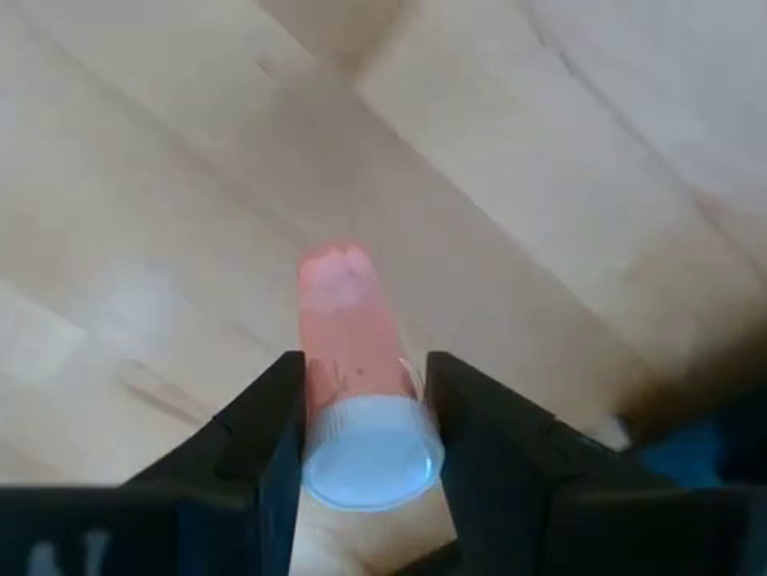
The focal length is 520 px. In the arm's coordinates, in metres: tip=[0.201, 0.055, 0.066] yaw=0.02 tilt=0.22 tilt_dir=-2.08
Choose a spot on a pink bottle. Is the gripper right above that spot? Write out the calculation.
Pink bottle: at (345, 360)
Spot straight below the gripper: (369, 373)
Gap right in the image ≈ -0.005 m
Gap up in the image ≈ 0.008 m
Image right, in the arm's axes = (cos(yaw), sin(yaw)) = (cos(0.02), sin(0.02)) = (1.000, 0.020)
Image up, in the arm's axes = (-sin(yaw), cos(yaw)) = (-0.020, 1.000)
Move = gap right · image right + gap up · image up = -0.005 · (1.000, 0.020) + 0.008 · (-0.020, 1.000) = (-0.005, 0.008) m
New position = tip + move = (0.201, 0.055) + (-0.005, 0.008) = (0.196, 0.063) m
Distance to move = √((-0.005)² + 0.008²) = 0.009 m
Lined up (within 0.02 m)? 0.009 < 0.02, so yes
